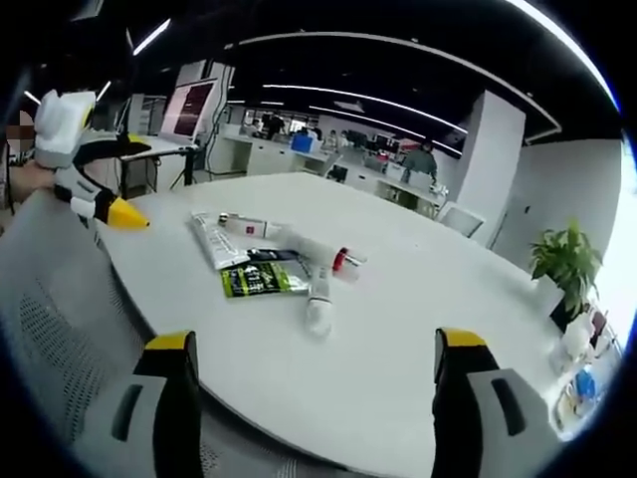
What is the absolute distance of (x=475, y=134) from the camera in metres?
1.79

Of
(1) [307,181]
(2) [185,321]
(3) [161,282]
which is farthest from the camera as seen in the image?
(1) [307,181]

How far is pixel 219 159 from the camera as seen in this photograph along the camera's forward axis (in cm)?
331.1

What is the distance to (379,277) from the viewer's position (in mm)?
391

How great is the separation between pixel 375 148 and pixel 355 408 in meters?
5.05

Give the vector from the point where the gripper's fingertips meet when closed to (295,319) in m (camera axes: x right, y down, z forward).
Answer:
(-0.038, 0.046, 0.124)

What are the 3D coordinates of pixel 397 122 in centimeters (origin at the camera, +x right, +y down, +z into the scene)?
(183.6, -262.1, 396.0)

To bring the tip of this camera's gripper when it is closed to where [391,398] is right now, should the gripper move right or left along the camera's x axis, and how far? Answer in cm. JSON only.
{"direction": "right", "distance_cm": 7.1}

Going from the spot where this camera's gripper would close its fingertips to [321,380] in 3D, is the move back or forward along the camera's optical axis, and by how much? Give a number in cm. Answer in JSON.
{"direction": "forward", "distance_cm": 5.3}

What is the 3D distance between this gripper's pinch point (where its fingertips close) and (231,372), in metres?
0.12

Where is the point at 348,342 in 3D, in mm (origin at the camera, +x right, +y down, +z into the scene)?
(41, 128, 237)

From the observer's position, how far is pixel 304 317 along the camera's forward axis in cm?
25.9

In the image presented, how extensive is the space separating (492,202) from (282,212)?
2662 millimetres

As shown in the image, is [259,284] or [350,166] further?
[350,166]

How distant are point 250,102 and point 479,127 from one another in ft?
16.50

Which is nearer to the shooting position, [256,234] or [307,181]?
[256,234]

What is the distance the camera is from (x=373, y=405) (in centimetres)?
15.9

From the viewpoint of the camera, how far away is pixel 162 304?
0.20m

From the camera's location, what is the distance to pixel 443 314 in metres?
0.32

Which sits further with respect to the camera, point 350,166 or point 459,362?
point 350,166

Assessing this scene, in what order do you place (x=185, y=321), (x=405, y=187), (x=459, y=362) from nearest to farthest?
(x=459, y=362), (x=185, y=321), (x=405, y=187)

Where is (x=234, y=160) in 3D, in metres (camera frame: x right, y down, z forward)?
(-1.508, -1.448, 3.485)

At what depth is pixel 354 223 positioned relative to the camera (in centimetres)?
62.8

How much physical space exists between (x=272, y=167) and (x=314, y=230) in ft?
8.51

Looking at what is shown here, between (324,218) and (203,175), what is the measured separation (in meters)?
3.44

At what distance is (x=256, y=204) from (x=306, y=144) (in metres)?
2.63

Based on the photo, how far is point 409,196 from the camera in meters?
3.12
